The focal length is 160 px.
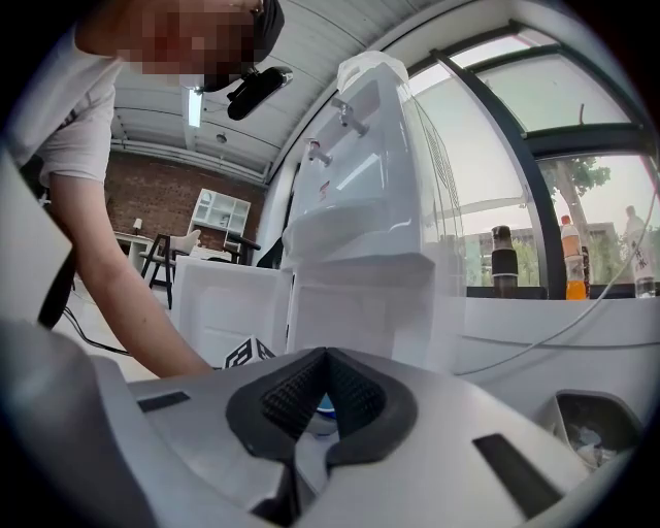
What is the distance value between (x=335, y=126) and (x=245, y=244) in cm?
96.2

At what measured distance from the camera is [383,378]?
66 millimetres

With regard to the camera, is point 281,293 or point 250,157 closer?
point 281,293

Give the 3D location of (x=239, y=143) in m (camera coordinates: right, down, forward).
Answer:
(-1.760, -2.449, 2.304)

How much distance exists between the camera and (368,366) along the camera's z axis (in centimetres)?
8.0

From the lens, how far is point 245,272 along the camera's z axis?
1.091ft

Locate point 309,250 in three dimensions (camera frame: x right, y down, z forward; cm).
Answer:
(-2.8, -2.6, 21.1)

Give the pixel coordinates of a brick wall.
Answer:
(156, 193)

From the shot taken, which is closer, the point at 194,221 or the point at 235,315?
the point at 235,315

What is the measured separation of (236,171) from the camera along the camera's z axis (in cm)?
265.4

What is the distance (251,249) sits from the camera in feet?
3.449

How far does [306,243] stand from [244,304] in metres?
0.239

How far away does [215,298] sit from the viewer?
1.063 ft

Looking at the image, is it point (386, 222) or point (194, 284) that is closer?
point (386, 222)

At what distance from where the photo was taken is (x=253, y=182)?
9.876 feet

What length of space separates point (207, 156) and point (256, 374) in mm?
3835

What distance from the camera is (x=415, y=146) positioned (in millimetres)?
123

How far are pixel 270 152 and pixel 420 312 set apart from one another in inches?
143.68
